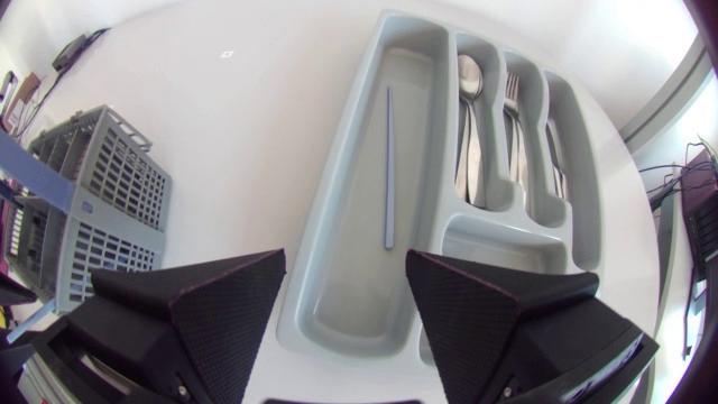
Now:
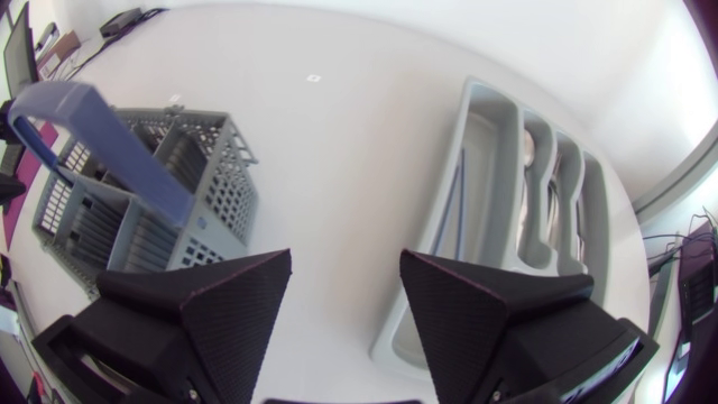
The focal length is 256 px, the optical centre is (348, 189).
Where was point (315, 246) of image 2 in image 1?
[223, 220]
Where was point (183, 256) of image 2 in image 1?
[76, 241]
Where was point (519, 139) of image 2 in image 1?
[451, 65]
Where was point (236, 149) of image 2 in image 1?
[125, 137]
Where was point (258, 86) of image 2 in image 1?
[177, 76]
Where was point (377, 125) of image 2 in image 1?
[288, 82]
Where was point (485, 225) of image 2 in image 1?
[421, 166]
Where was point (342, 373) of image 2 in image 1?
[267, 358]
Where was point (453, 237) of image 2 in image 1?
[381, 183]
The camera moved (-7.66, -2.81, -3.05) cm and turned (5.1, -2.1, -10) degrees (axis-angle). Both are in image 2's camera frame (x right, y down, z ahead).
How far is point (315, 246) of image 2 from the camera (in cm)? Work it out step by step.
Match in image 1: (223, 220)
Lens distortion: too large to triangulate
Estimated depth ≈ 23.9 cm
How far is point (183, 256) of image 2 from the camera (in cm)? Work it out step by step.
Match in image 1: (76, 241)
Lens distortion: too large to triangulate
Estimated depth ≈ 12.3 cm
